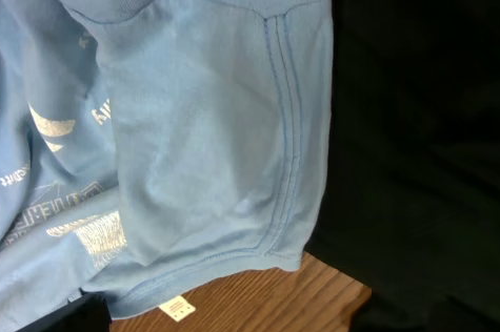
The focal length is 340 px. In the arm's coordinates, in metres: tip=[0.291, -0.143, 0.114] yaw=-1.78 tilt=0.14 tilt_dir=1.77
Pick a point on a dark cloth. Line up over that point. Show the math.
Dark cloth: pixel (463, 211)
Going straight down, the gripper lands at: (293, 159)
Gap right in the image ≈ 0.100 m
Gap up in the image ≈ -0.029 m
Image right, in the arm's axes = (cos(yaw), sin(yaw)) = (cos(-1.78), sin(-1.78)) = (-0.208, -0.978)
Image up, in the arm's axes = (-sin(yaw), cos(yaw)) = (0.978, -0.208)
Move = gap right × image right + gap up × image up = 0.100 × (-0.208, -0.978) + (-0.029) × (0.978, -0.208) = (-0.049, -0.092) m
New position = tip + move = (0.291, -0.143) + (-0.049, -0.092) = (0.242, -0.235) m
Length of the move = √((-0.049)² + (-0.092)²) = 0.104 m
Lined up before the move (within 0.02 m)? 0.104 ≥ 0.02, so no
